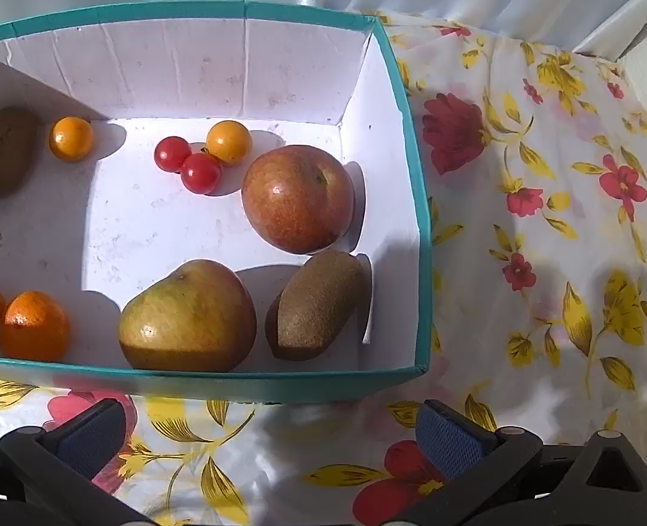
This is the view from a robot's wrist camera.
In the comparison between the spot at 395,99 and the spot at 510,98, the closer to the camera is the spot at 395,99.
Going straight from the spot at 395,99 to the spot at 609,209 covers 27.4 cm.
Measured from the camera, the spot at 187,130 is 30.8 cm away.
The camera's distance to the spot at 531,388 comes out to 28.0 cm.
